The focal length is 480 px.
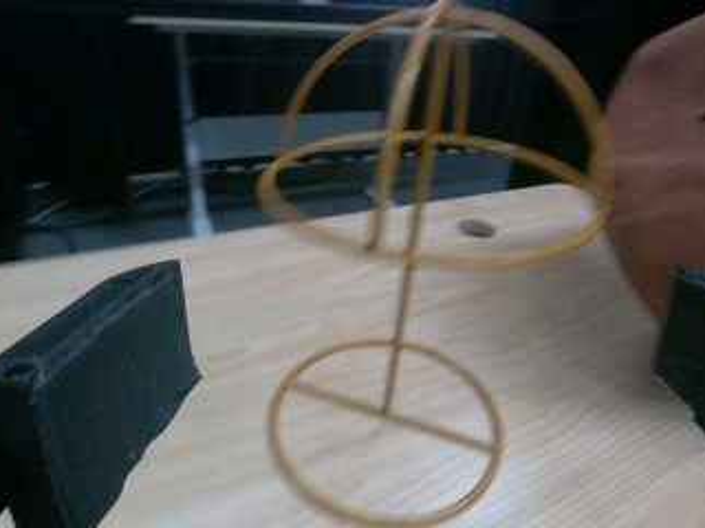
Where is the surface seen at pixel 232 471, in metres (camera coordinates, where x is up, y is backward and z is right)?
(-0.127, -0.295, -0.073)

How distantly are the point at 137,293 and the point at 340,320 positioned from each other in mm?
352

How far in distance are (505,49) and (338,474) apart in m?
2.30

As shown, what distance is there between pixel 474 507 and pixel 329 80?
1.88 m

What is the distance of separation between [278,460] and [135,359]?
0.25 meters

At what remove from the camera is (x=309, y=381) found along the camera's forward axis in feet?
1.19

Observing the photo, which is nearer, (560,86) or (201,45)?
(560,86)

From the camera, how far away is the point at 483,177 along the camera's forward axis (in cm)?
241.9

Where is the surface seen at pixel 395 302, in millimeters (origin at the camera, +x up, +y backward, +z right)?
(-37, -454, 41)

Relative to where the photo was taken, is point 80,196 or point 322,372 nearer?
point 322,372

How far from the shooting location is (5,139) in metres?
1.68

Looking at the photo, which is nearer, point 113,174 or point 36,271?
point 36,271

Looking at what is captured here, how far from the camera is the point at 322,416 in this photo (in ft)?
1.09

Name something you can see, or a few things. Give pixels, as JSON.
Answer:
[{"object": "wire hat stand", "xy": [428, 199]}]

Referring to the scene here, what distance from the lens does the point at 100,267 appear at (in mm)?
478

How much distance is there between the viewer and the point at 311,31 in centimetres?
113.2

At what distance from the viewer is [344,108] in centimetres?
196.4

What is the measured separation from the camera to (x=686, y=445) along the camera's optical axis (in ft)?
1.06
